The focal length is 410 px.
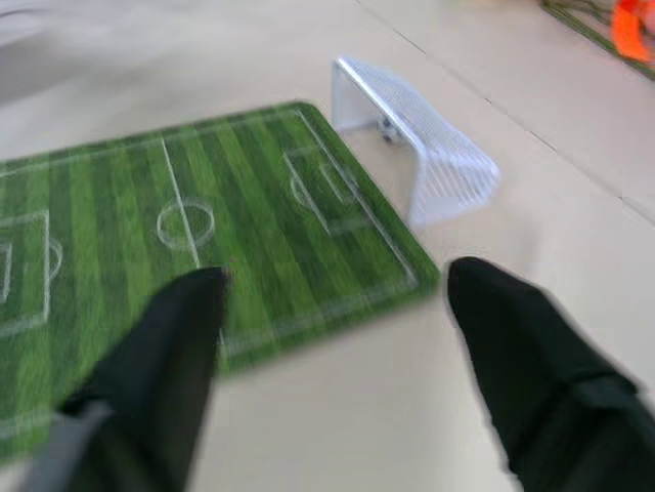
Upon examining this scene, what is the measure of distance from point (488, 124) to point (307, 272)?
0.618 ft

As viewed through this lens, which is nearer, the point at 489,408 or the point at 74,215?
the point at 489,408

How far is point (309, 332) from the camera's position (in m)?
0.18

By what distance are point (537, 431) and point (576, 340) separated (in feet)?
0.05

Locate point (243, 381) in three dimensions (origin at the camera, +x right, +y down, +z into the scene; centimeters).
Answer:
(-3.3, 5.7, 16.8)

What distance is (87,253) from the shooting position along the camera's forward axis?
0.21 m

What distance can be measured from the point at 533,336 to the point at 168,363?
2.37 inches

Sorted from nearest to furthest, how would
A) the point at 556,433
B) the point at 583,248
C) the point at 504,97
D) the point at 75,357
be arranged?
the point at 556,433, the point at 75,357, the point at 583,248, the point at 504,97

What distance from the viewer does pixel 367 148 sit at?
0.909 feet

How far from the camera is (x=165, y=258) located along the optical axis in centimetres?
20.8

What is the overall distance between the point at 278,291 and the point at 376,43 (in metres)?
0.30

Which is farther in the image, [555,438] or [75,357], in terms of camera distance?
[75,357]

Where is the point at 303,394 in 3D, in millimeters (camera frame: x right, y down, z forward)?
(-8, 61, 165)

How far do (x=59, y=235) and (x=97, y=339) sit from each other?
0.07 m

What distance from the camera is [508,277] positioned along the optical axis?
0.08 m

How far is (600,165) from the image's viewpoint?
263 millimetres

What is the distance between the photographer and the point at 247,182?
25.1cm

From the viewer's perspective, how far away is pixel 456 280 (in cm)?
9.4

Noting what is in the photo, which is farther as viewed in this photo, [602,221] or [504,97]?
[504,97]

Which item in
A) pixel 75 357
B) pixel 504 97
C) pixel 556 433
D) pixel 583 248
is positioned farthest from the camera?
pixel 504 97

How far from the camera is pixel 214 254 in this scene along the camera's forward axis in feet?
0.69

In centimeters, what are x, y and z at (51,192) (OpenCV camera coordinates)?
(-16.0, -3.1, 23.7)

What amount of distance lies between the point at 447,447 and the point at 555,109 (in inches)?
10.87
